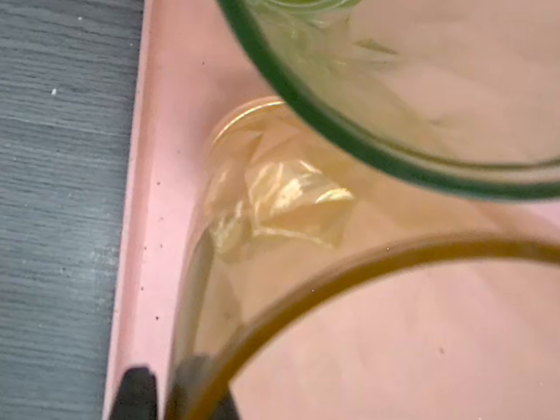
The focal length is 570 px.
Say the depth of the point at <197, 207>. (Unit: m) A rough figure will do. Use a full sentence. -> Along the camera's viewing axis, the point at <197, 207> is 0.22 m out.
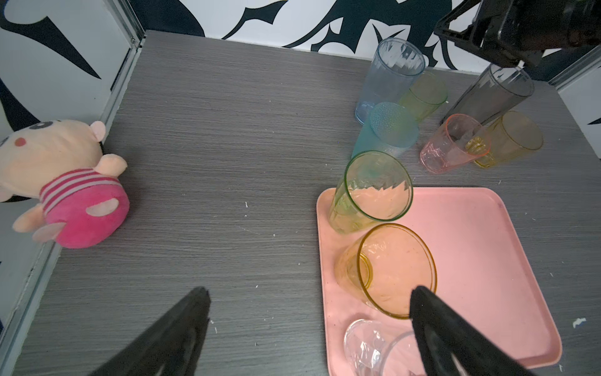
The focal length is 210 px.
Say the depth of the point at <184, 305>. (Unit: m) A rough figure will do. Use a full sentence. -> Along the camera's viewing axis, the point at <184, 305> is 0.08 m out.
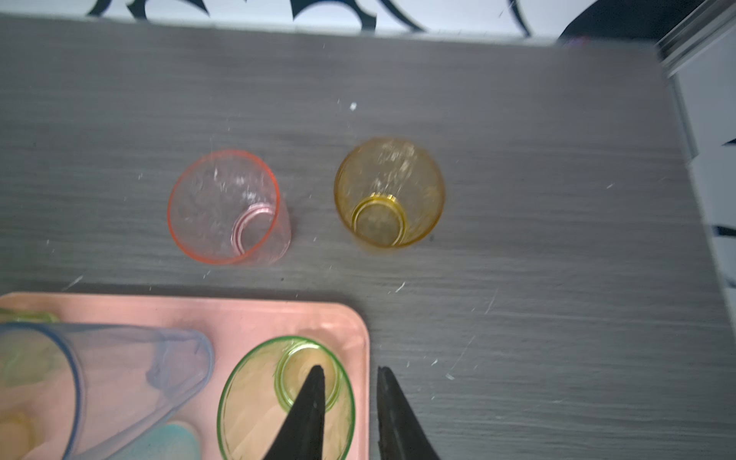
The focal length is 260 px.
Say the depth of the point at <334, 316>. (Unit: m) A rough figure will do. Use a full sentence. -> Along the camera's viewing axis, the point at <334, 316> is 0.25 m out.
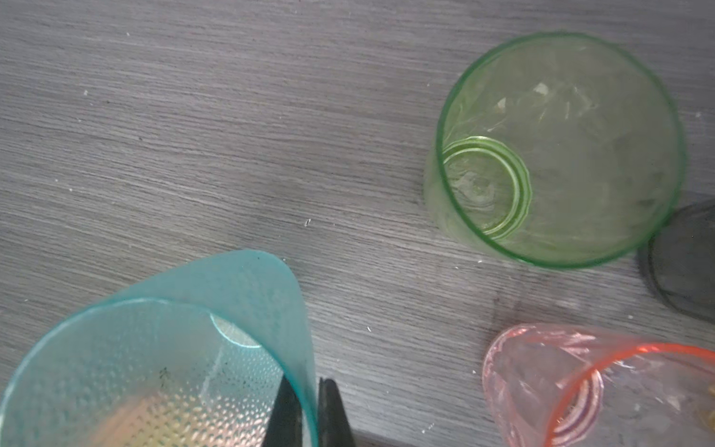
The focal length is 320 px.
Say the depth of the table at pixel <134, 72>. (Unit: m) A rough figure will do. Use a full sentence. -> Along the camera's viewing axis, the table at pixel <134, 72> is 0.23 m out.
